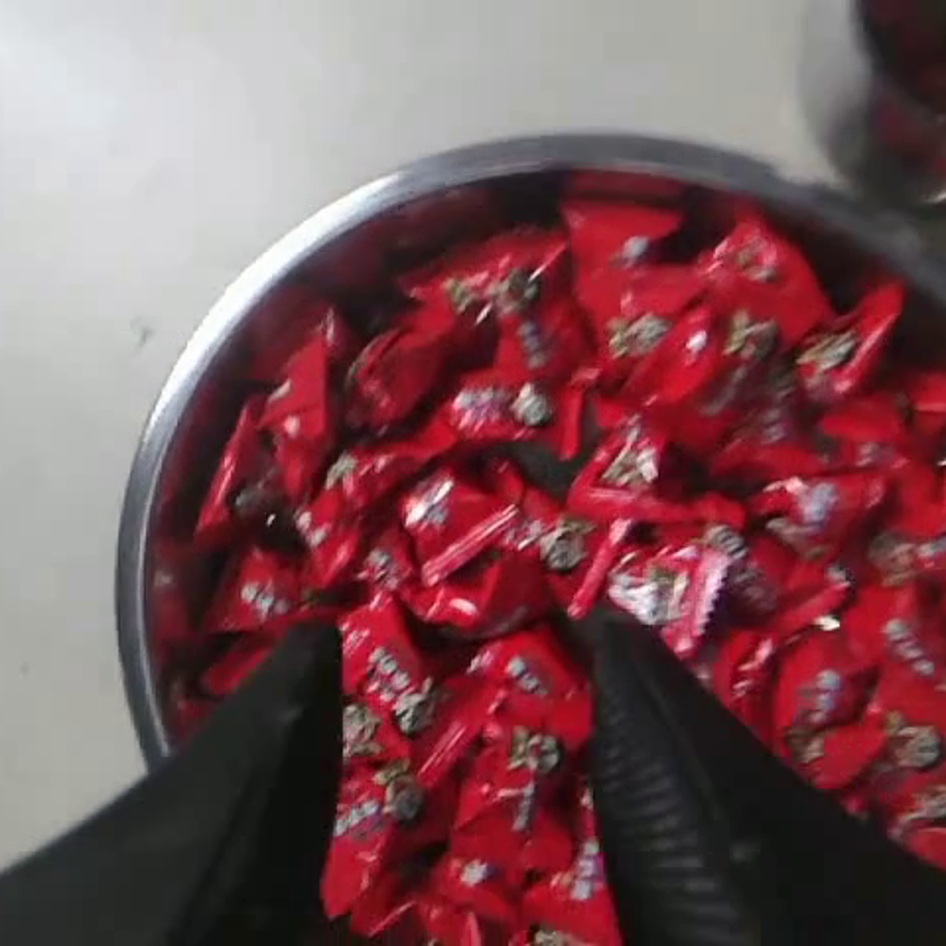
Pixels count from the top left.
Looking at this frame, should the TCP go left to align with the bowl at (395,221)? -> yes
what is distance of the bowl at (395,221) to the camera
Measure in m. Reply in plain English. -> Around 0.238 m.
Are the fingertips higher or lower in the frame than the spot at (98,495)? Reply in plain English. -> The fingertips are lower in the frame.
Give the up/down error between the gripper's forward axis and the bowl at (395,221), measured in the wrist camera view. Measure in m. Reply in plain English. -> That's 0.037 m up, gripper frame.
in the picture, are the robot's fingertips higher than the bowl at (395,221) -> No.
